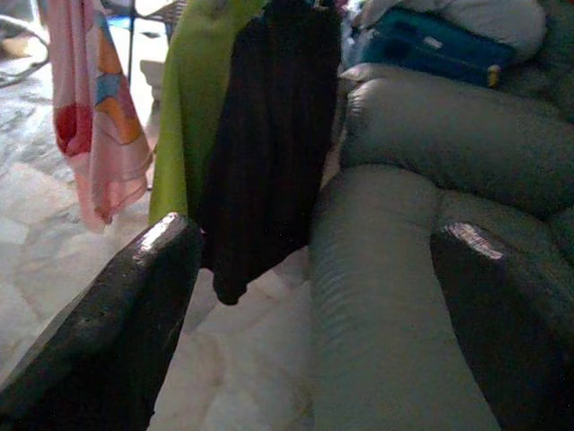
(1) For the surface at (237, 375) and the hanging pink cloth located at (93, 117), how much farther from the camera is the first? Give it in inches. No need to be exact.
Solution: 10 inches
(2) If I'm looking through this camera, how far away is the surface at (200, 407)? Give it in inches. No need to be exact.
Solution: 30 inches
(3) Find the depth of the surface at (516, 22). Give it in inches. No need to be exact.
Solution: 38 inches
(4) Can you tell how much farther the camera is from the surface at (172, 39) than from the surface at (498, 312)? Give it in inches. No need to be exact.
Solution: 18 inches
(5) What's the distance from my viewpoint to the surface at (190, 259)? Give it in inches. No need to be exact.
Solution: 4 inches
